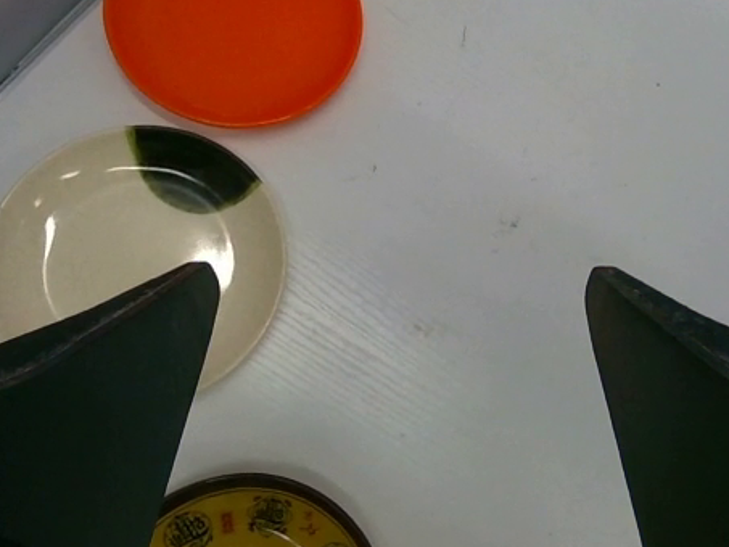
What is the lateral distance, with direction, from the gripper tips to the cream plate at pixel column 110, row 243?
16.6 cm left, roughly.

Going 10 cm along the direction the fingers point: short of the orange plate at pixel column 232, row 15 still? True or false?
True

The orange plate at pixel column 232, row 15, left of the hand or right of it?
Hmm, left.

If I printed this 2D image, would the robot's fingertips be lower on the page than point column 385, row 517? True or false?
False.

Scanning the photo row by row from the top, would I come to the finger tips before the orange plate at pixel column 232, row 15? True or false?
False.

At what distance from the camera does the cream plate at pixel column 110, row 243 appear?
Maybe 34.0 cm.

